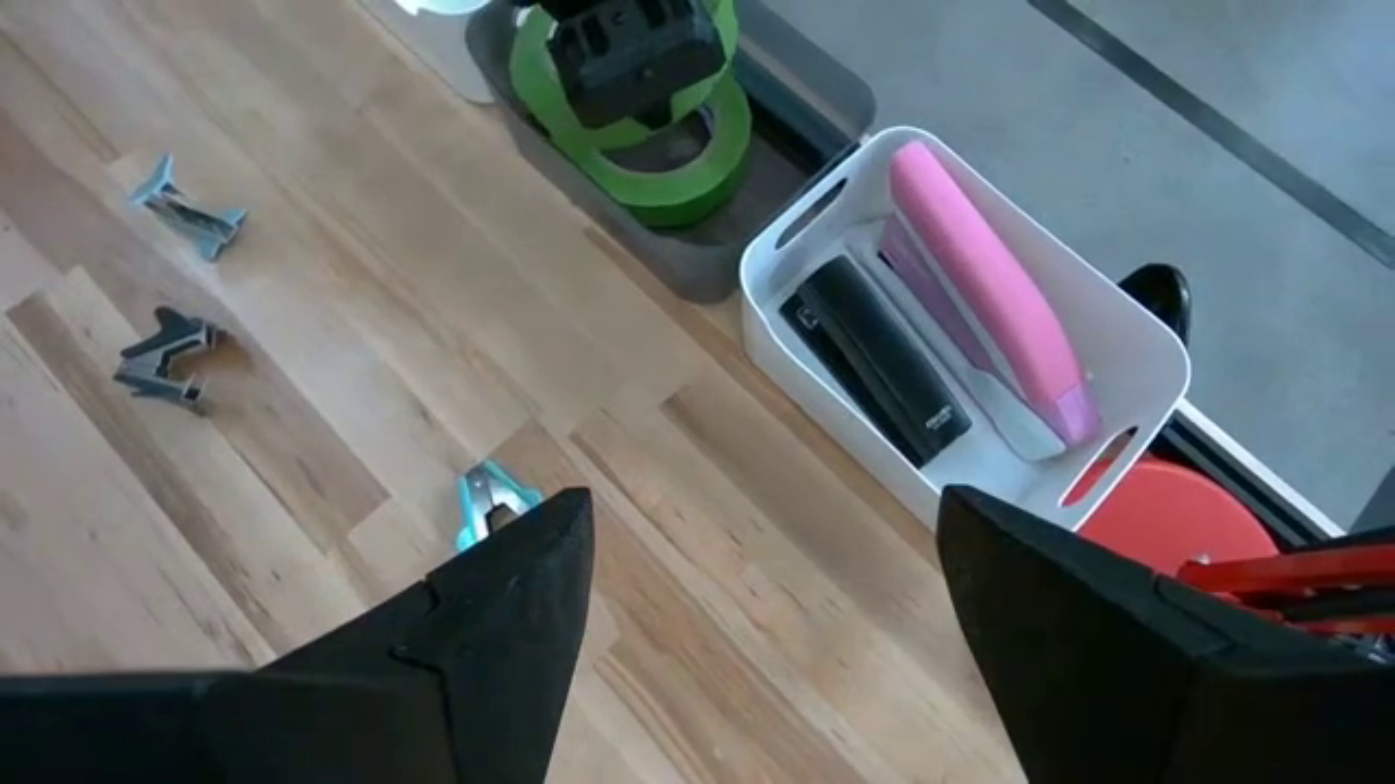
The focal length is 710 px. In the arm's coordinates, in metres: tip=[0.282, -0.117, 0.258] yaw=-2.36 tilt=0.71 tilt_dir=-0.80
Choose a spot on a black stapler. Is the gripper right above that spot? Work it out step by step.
Black stapler: at (872, 351)
Where the gripper would land: (727, 609)
Error right in the picture ~ 0.076 m
Error up in the picture ~ 0.128 m
Picture right, in the arm's axes = (cos(yaw), sin(yaw)) = (cos(-2.36), sin(-2.36)) = (-0.710, -0.704)
Picture up, in the arm's axes = (-sin(yaw), cos(yaw)) = (0.704, -0.710)
Move = error right * picture right + error up * picture up = 0.076 * (-0.710, -0.704) + 0.128 * (0.704, -0.710) = (0.036, -0.144) m
New position = tip + move = (0.282, -0.117) + (0.036, -0.144) = (0.318, -0.261) m
Distance to move = sqrt(0.036**2 + (-0.144)**2) = 0.148 m
Lined up (within 0.02 m)? 0.148 >= 0.02, so no
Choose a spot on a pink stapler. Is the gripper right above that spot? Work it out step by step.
Pink stapler: at (990, 273)
Where the gripper would land: (727, 609)
Error right in the picture ~ 0.130 m
Error up in the picture ~ 0.156 m
Picture right, in the arm's axes = (cos(yaw), sin(yaw)) = (cos(-2.36), sin(-2.36)) = (-0.710, -0.704)
Picture up, in the arm's axes = (-sin(yaw), cos(yaw)) = (0.704, -0.710)
Move = error right * picture right + error up * picture up = 0.130 * (-0.710, -0.704) + 0.156 * (0.704, -0.710) = (0.018, -0.202) m
New position = tip + move = (0.282, -0.117) + (0.018, -0.202) = (0.300, -0.319) m
Distance to move = sqrt(0.018**2 + (-0.202)**2) = 0.203 m
Lined up (within 0.02 m)? 0.203 >= 0.02, so no
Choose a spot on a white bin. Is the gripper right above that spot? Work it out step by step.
White bin: at (1134, 327)
Where the gripper would land: (727, 609)
Error right in the picture ~ 0.200 m
Error up in the picture ~ 0.130 m
Picture right, in the arm's axes = (cos(yaw), sin(yaw)) = (cos(-2.36), sin(-2.36)) = (-0.710, -0.704)
Picture up, in the arm's axes = (-sin(yaw), cos(yaw)) = (0.704, -0.710)
Move = error right * picture right + error up * picture up = 0.200 * (-0.710, -0.704) + 0.130 * (0.704, -0.710) = (-0.050, -0.233) m
New position = tip + move = (0.282, -0.117) + (-0.050, -0.233) = (0.232, -0.350) m
Distance to move = sqrt((-0.050)**2 + (-0.233)**2) = 0.238 m
Lined up (within 0.02 m)? 0.238 >= 0.02, so no
